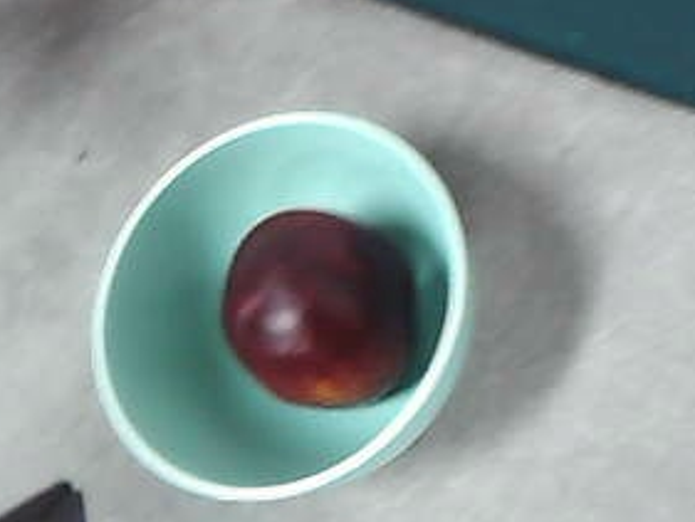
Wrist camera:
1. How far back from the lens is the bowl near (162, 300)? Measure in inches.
14.7 inches
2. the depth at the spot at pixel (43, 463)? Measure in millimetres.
410 millimetres
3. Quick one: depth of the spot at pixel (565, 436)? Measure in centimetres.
33.8 centimetres
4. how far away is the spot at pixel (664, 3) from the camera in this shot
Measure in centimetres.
36.8 centimetres
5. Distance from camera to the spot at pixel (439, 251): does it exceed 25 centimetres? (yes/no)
yes
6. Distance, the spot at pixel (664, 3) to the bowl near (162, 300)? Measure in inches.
7.7 inches
